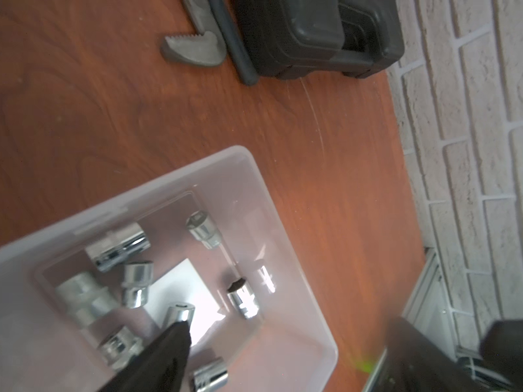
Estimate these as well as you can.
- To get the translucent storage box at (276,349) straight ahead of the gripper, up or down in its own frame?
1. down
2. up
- 1.
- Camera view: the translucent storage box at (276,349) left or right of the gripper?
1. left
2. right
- 1.
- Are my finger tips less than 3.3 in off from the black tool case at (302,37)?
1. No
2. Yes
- 1.
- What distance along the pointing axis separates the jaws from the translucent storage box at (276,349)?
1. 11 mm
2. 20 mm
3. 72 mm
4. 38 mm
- 4.
